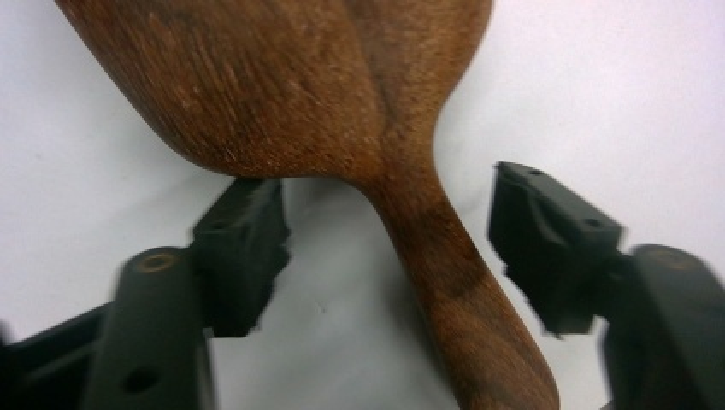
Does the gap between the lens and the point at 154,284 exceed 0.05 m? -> yes
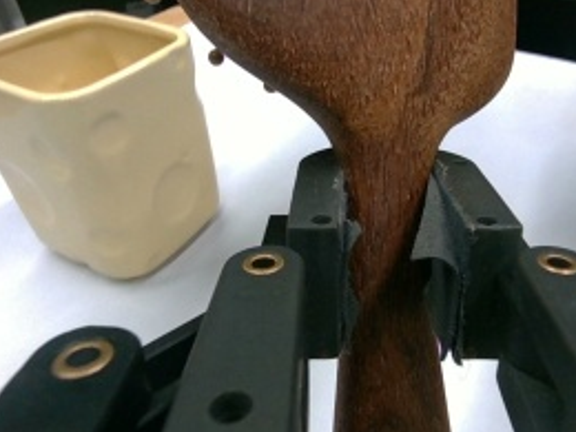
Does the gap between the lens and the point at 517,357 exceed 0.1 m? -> no
